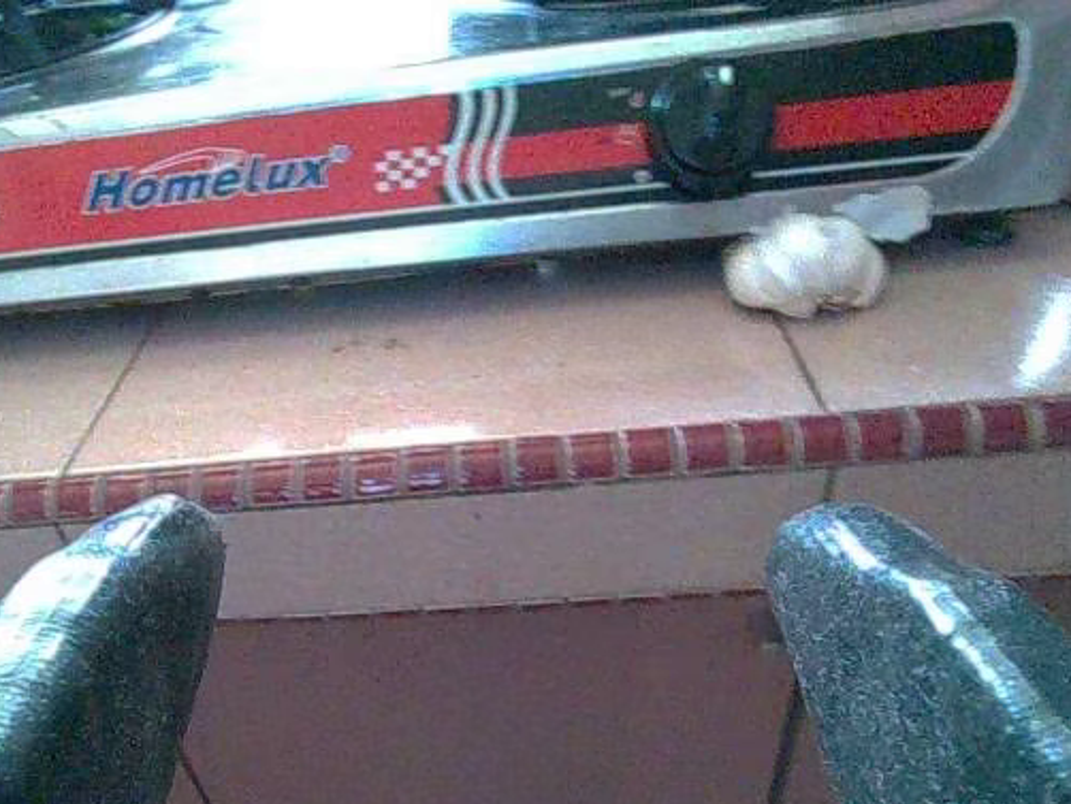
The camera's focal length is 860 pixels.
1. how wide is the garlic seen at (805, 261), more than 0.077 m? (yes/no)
No.
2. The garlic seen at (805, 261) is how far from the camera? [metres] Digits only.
0.316
